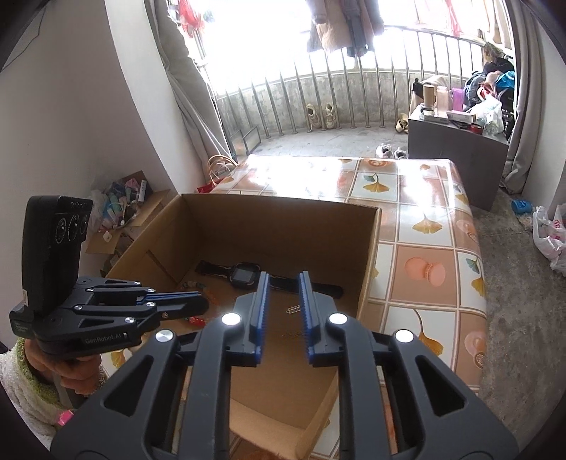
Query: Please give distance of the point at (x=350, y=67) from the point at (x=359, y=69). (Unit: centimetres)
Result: Around 8.8 cm.
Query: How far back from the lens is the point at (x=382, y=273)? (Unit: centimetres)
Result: I'd estimate 26.3 cm.
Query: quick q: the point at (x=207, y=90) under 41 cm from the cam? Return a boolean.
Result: False
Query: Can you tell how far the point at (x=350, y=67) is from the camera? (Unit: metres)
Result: It's 1.501 m away.
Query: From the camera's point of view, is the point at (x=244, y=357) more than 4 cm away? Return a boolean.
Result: True
